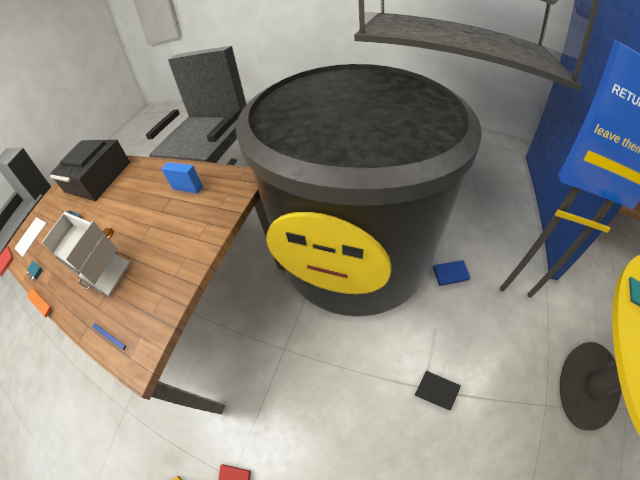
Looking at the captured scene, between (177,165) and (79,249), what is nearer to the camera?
(79,249)

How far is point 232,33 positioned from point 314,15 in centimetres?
102.4

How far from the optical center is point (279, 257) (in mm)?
1293

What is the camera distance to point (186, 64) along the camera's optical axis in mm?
1767

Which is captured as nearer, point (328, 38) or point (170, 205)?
point (170, 205)

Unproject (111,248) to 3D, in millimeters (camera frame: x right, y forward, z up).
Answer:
(-830, 975, -34)

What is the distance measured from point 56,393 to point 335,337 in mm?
2164

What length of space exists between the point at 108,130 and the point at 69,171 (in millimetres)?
2927

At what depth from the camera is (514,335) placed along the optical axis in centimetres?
146.5

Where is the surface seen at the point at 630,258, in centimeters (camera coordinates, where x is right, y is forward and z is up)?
(280.3, 160.4, -16.7)

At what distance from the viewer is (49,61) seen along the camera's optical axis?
6.857ft

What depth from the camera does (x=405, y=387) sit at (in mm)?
1391

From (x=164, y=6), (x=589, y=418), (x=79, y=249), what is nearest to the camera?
(x=79, y=249)

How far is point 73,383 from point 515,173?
13.337 ft

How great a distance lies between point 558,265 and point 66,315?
98.64 inches

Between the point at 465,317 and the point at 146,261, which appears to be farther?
the point at 465,317

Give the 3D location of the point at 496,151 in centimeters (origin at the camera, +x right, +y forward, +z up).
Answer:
(175.9, 249.5, 88.2)

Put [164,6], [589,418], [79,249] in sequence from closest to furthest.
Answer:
[79,249], [589,418], [164,6]

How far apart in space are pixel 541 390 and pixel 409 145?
1.584m

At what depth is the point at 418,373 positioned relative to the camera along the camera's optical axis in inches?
56.23

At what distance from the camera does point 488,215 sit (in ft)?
6.650

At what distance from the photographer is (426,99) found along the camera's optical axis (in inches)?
45.88

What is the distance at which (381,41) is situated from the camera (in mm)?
1259
